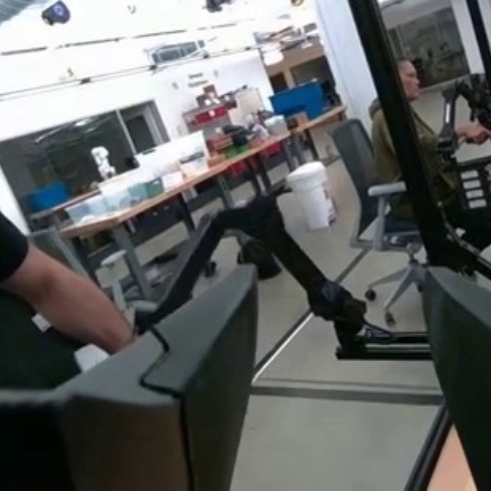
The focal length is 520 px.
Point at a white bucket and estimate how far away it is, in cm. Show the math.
Pixel: (309, 178)
Opposite edges: (301, 165), (329, 223)
Span in pixels = √((329 − 301)² + (223 − 165)²) = 64 px
Actual span ≈ 62.2 cm
Depth = focal length × actual span ÷ span in pixels = 520 × 62.2 ÷ 64 = 505.4 cm
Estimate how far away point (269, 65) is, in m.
5.94
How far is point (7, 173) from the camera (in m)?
4.71
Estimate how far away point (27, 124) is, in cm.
484.7
